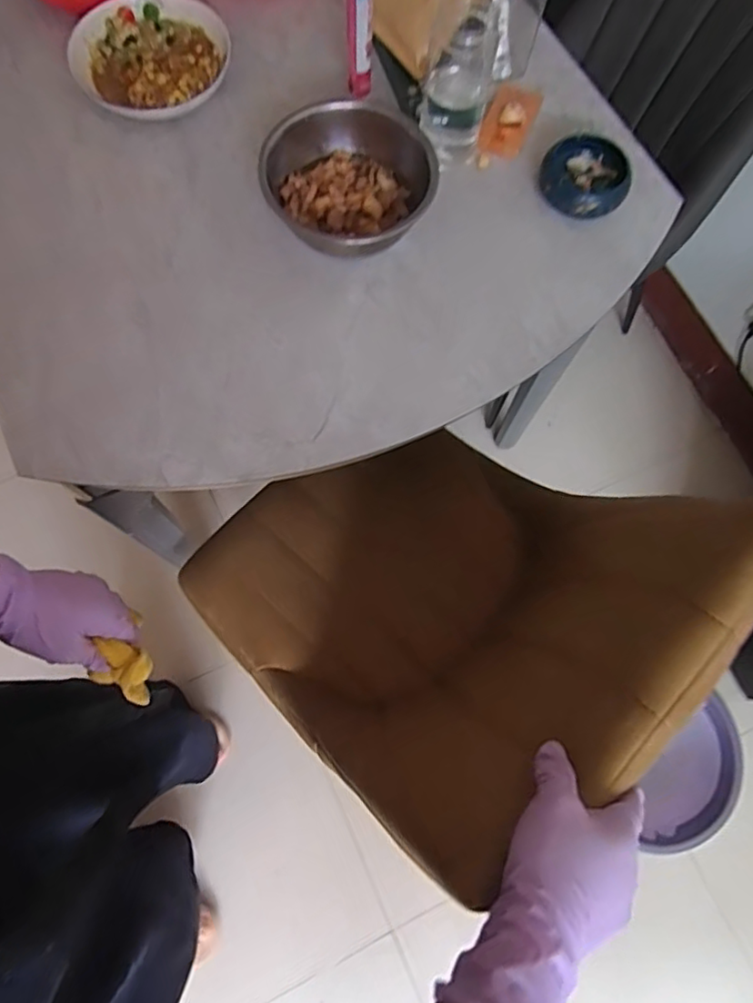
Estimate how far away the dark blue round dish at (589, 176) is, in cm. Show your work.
Opposite edges: (537, 176), (631, 176)
Actual size: about 11.0 cm
Size in the image = 631 - 537 = 94 px
Focal length: about 590 px
Depth = focal length * actual size / size in the image = 590 * 11.0 / 94 = 69.0 cm
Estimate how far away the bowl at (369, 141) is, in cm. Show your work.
Opposite edges: (258, 178), (439, 178)
Actual size: about 20.0 cm
Size in the image = 439 - 258 = 181 px
Depth = focal length * actual size / size in the image = 590 * 20.0 / 181 = 65.2 cm
